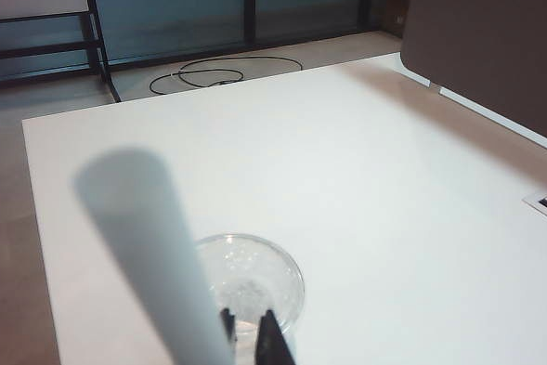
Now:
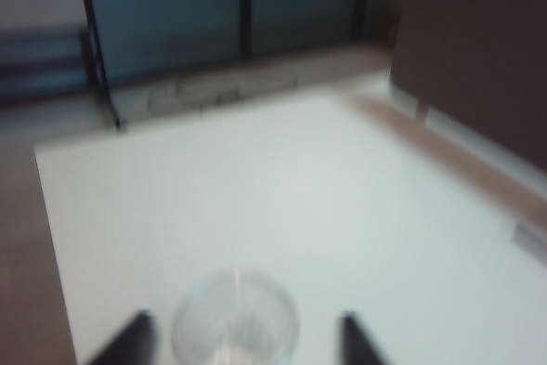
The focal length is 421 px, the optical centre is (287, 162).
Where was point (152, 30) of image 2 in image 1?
[155, 11]
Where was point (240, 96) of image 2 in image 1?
[245, 79]
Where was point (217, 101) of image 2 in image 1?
[221, 85]
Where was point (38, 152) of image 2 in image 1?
[27, 119]
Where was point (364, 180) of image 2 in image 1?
[375, 150]
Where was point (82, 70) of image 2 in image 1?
[82, 53]
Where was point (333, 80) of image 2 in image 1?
[340, 64]
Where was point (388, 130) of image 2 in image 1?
[400, 101]
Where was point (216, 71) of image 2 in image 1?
[220, 54]
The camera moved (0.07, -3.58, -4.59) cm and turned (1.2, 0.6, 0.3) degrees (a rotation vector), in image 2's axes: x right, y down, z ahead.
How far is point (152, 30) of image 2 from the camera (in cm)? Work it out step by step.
Same point in image 1: (155, 11)
Lens distortion: small
Corrected for the turn = (155, 11) rotated by (-1.2, -0.6, -0.3) degrees = (150, 21)
Disparity in y = 21 - 30 = -9 px, too small to triangulate
Estimated depth: about 259.4 cm
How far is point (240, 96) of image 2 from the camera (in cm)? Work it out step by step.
Same point in image 1: (245, 79)
Lens distortion: small
Corrected for the turn = (245, 79) rotated by (-1.2, -0.6, -0.3) degrees = (240, 88)
Disparity in y = 88 - 96 = -8 px, too small to triangulate
Estimated depth: about 256.2 cm
